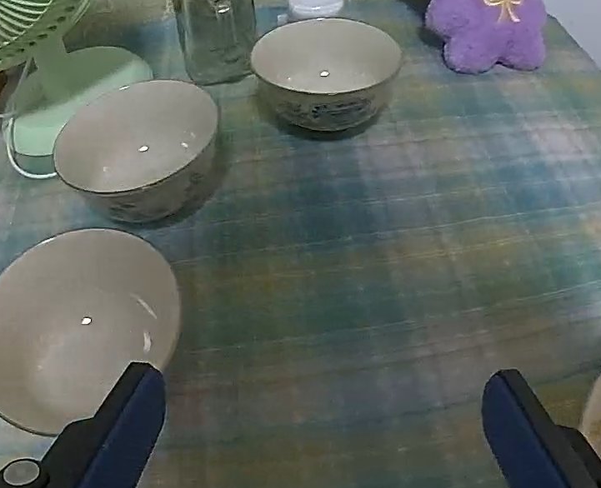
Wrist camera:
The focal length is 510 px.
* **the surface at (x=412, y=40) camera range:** 52.7 centimetres.
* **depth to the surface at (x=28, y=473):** 7.3 centimetres.
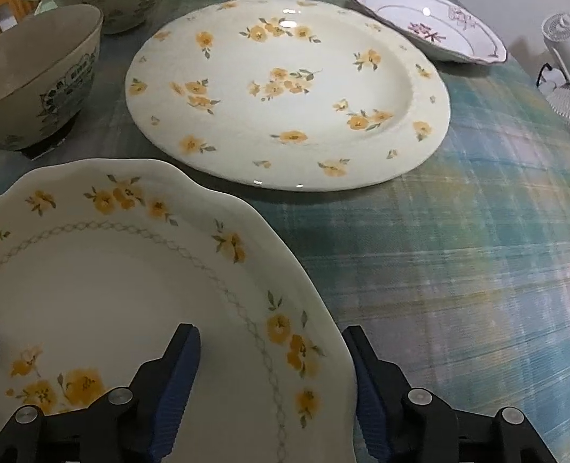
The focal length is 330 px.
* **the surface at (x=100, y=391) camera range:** 10.8 centimetres.
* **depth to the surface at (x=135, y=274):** 12.7 centimetres.
